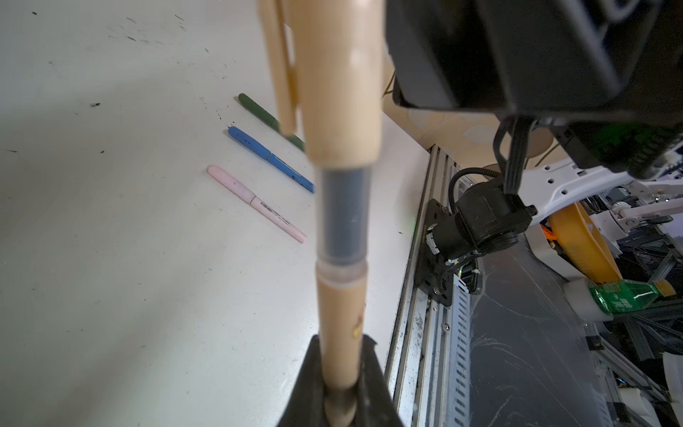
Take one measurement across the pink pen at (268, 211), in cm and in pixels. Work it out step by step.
Real span ≈ 13.9 cm
Opposite edges: (208, 166), (306, 239)
Span in the image = √((306 − 208)² + (239 − 166)²) = 122 px
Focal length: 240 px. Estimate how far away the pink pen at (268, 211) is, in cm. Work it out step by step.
Distance = focal length × real span ÷ span in the image = 240 × 13.9 ÷ 122 = 27.3 cm
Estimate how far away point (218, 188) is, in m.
0.279
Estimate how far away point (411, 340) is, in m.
0.313
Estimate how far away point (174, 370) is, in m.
0.191
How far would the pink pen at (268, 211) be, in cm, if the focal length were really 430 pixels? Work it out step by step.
Distance = focal length × real span ÷ span in the image = 430 × 13.9 ÷ 122 = 49.0 cm
